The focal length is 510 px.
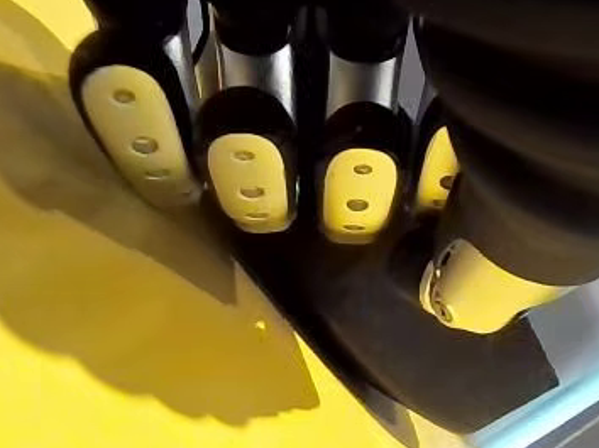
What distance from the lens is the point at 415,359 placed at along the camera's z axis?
0.12 meters

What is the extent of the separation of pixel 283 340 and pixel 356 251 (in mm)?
23

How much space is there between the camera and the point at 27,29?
110 millimetres

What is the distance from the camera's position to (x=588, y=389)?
2.386 ft

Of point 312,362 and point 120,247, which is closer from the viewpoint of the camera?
point 120,247

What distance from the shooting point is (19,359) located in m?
0.05

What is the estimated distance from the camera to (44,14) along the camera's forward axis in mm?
120

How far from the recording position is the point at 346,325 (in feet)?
0.38

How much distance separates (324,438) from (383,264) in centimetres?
3.7

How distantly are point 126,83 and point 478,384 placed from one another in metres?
0.10

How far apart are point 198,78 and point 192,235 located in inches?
1.06

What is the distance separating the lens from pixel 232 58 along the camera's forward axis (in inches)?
3.37

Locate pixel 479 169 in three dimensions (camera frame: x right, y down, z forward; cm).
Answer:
(2.2, -0.7, 6.0)

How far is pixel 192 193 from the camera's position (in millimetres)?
99

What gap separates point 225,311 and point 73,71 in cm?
4.0

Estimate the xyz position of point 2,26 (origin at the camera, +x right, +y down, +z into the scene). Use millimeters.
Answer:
(-52, -35, 103)

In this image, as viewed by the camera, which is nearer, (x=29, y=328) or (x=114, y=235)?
(x=29, y=328)

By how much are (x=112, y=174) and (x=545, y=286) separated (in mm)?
73

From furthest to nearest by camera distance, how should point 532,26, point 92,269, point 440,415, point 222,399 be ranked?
point 440,415
point 222,399
point 92,269
point 532,26

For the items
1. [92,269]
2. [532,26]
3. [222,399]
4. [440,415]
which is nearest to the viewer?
[532,26]

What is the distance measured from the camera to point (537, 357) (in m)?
0.13

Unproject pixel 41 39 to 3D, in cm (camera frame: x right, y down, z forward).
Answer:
(-4.9, -3.6, 11.2)

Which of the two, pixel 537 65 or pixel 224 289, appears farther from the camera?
pixel 224 289
